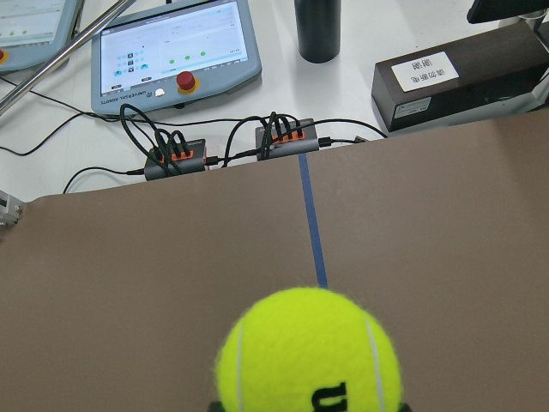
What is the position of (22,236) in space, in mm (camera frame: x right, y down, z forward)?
(-322, 41, 504)

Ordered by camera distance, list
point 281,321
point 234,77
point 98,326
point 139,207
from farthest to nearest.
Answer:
point 234,77 > point 139,207 > point 98,326 > point 281,321

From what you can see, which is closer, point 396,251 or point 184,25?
point 396,251

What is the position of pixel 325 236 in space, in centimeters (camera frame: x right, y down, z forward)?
(5.8, 3.6, 45.3)

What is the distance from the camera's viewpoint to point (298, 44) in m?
0.677

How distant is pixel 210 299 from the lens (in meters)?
0.441

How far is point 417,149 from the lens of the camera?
47.9 centimetres

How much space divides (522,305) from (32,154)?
758 mm

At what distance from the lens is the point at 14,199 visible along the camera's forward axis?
50.7 cm

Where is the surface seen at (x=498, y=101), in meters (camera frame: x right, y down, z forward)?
(0.337, -0.155, 0.593)

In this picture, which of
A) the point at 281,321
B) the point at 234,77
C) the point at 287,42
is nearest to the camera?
the point at 281,321

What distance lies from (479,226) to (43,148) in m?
0.690

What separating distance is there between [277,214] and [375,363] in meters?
0.334

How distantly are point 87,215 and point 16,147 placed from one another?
0.316 meters

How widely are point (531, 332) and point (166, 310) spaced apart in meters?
0.377

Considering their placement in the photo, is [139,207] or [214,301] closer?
[214,301]

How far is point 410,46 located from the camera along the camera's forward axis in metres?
0.670

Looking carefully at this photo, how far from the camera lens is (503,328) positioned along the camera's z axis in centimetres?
39.1

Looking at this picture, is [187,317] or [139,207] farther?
[139,207]

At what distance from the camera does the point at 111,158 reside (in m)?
0.662

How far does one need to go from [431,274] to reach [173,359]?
0.289 meters

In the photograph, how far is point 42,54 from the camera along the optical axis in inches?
29.28

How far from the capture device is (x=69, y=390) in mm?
423
